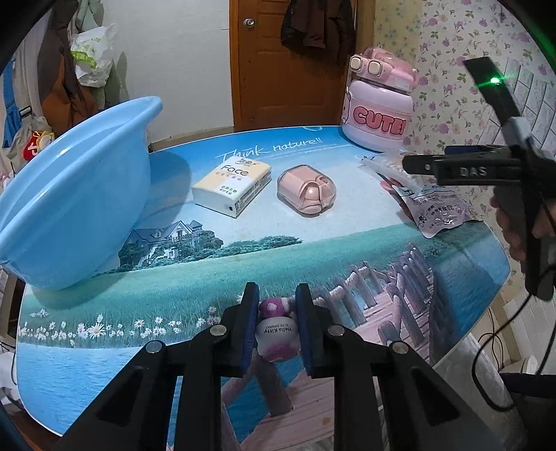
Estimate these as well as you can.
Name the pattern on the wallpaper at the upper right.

a small floral print

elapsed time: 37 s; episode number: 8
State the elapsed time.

The elapsed time is 37 s.

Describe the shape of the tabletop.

The tabletop is rounded, with a curved outer edge.

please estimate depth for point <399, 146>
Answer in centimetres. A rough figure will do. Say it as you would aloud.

twenty-seven centimetres

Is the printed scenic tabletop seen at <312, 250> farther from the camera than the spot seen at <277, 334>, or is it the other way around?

the printed scenic tabletop

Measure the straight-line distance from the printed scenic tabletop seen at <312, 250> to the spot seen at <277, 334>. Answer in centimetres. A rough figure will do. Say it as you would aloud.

eight centimetres

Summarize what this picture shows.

A black gripper holds a small pink and white item over a table printed with a waterside scene, where a blue basin, a small box, a pink case and a large pink container also sit, with another robot gripper at the right.

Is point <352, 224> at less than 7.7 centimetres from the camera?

no

